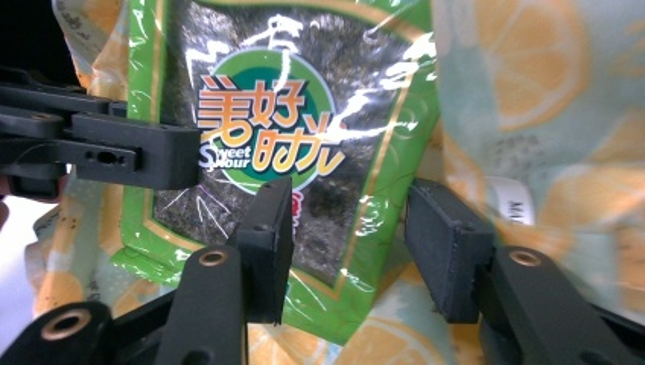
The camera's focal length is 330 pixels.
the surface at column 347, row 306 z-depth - 12.5 centimeters
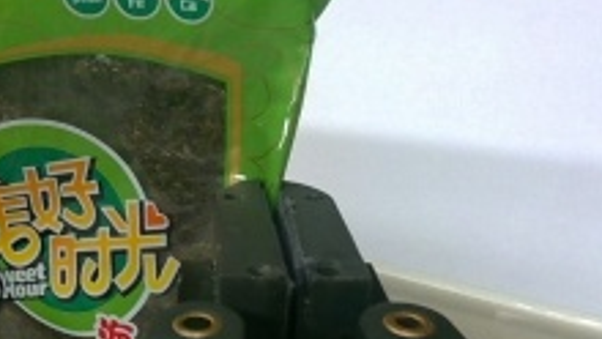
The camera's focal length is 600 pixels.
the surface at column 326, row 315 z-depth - 7.5 centimeters
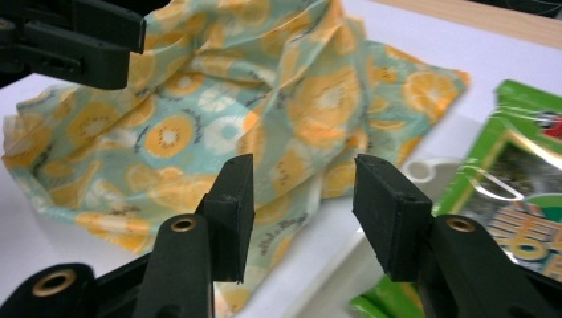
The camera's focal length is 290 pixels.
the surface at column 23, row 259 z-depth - 21.2 centimeters
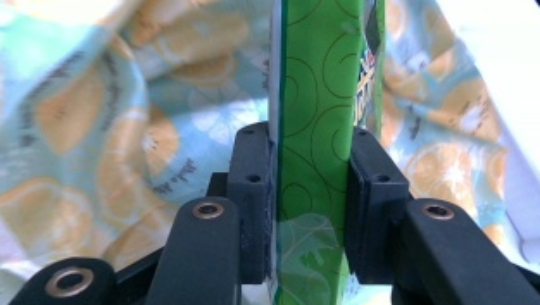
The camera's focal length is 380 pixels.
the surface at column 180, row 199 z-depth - 15.4 centimeters
